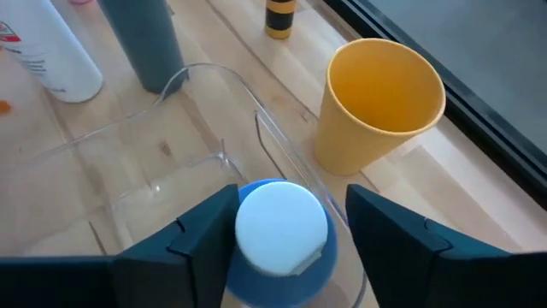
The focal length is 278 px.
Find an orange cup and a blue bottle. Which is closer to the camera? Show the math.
Orange cup: at (382, 104), depth ≈ 23.3 cm
Blue bottle: at (281, 227), depth ≈ 8.5 cm
Compare the depths: 8.5 < 23.3
Closer to the camera: blue bottle
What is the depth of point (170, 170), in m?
0.26
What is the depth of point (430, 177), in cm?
27.5
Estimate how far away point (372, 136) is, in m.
0.18
